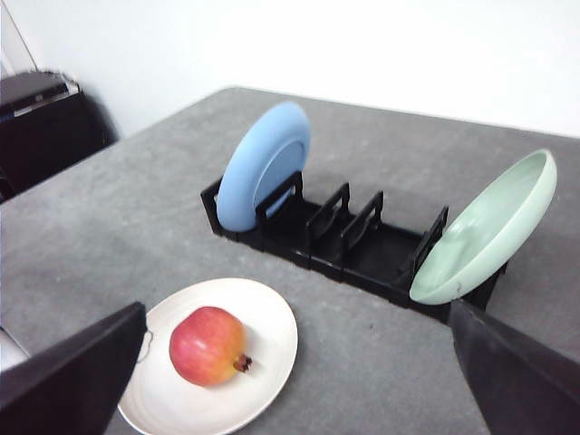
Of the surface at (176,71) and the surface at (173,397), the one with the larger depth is the surface at (176,71).
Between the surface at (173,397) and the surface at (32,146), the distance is 60.7 in.
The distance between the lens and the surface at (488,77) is 29.7 in.
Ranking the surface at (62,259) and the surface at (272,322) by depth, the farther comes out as the surface at (62,259).
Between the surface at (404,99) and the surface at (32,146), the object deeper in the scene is the surface at (32,146).
